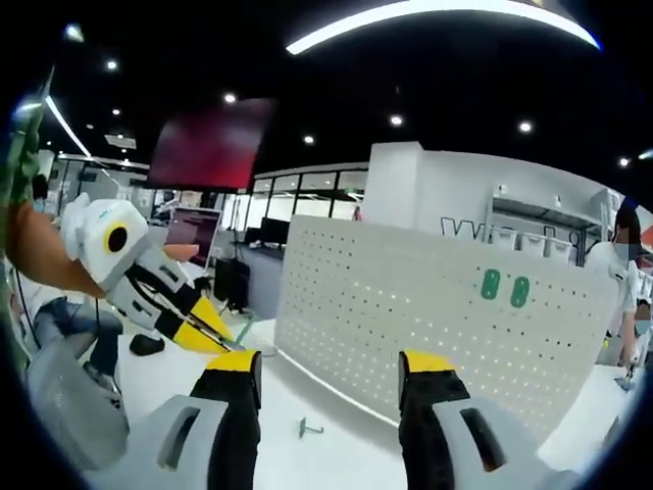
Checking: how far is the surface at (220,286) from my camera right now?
around 99.7 in

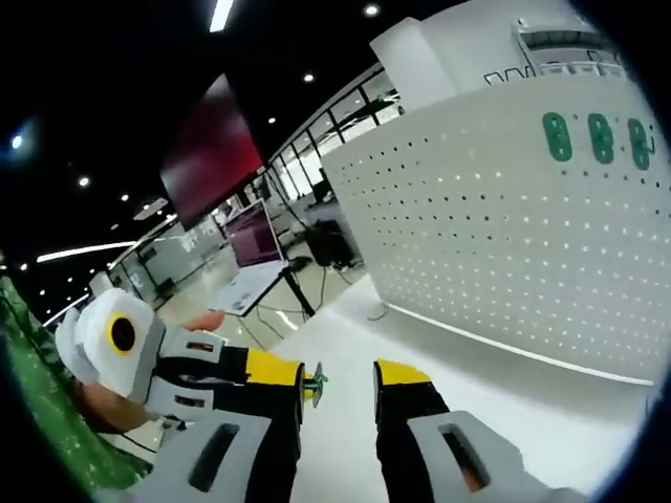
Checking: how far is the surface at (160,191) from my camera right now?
around 132.7 in

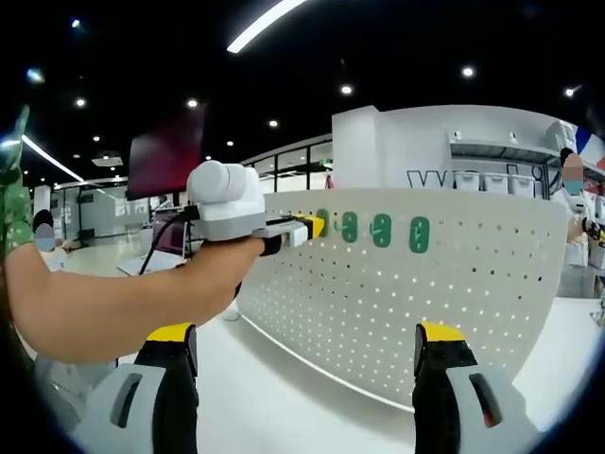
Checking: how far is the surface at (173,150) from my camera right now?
around 25.0 in

